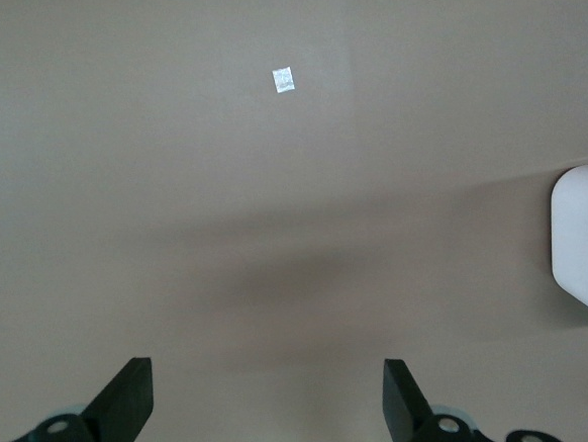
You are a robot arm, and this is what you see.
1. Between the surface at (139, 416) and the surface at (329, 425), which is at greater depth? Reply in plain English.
It's the surface at (329, 425).
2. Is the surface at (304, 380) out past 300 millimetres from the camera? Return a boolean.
True
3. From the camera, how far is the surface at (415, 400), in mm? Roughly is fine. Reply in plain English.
The camera is 120 millimetres from the surface at (415, 400).
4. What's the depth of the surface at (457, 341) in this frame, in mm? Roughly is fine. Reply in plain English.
Somewhere near 591 millimetres.
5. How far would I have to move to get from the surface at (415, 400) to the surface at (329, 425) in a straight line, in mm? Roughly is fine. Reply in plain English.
roughly 578 millimetres
